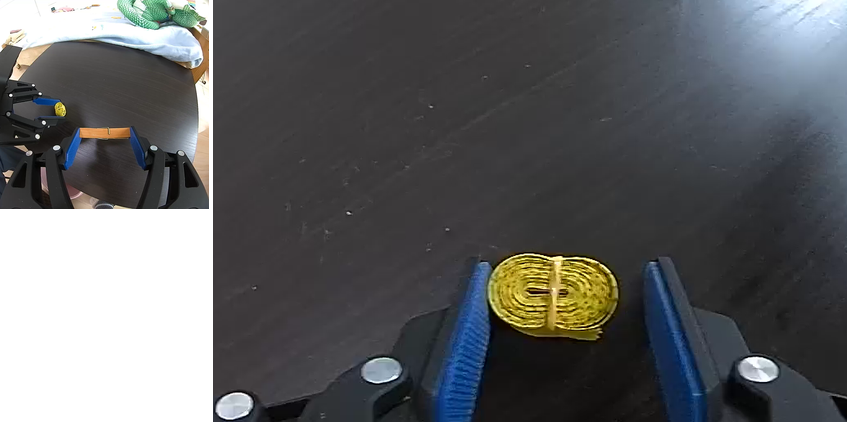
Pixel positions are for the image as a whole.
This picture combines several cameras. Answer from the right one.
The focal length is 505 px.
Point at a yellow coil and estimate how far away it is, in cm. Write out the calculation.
Location: (553, 294)
Edges: (550, 338), (555, 256)
Size in the image = √((555 - 550)² + (338 - 256)²) = 82 px
True size ≈ 2.0 cm
Distance = focal length · true size / size in the image = 505 · 2.0 / 82 = 12.3 cm
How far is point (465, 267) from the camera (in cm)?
13.0
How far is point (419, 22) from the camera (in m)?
0.164
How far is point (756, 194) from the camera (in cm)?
14.0
